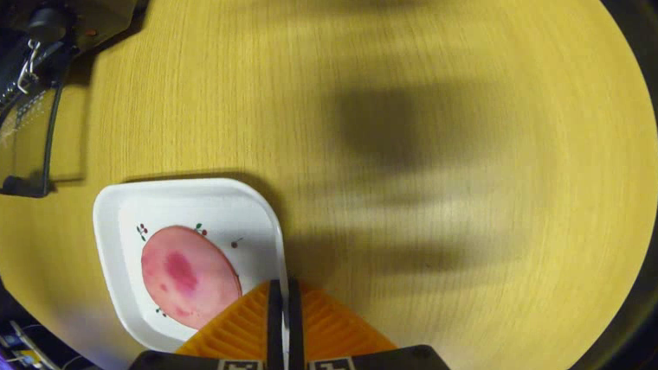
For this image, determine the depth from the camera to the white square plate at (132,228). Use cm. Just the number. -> 16.9
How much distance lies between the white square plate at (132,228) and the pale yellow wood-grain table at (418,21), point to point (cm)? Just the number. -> 25.3
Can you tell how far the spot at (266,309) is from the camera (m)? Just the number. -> 0.117
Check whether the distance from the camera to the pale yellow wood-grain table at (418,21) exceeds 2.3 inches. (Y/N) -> Y.
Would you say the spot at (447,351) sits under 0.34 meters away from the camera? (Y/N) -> Y.
